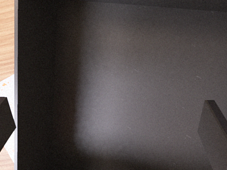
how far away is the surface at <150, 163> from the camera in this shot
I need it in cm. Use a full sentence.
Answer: The depth of the surface at <150, 163> is 20.2 cm.
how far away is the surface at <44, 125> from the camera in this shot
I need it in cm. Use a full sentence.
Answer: The depth of the surface at <44, 125> is 19.3 cm.
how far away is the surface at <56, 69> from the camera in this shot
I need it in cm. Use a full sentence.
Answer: The depth of the surface at <56, 69> is 19.9 cm.
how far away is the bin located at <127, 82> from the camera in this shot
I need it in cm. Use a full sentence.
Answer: The depth of the bin located at <127, 82> is 19.1 cm.
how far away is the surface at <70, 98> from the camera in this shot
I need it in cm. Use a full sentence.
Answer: The depth of the surface at <70, 98> is 20.2 cm.
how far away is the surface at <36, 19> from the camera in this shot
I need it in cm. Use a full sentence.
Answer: The depth of the surface at <36, 19> is 15.8 cm.
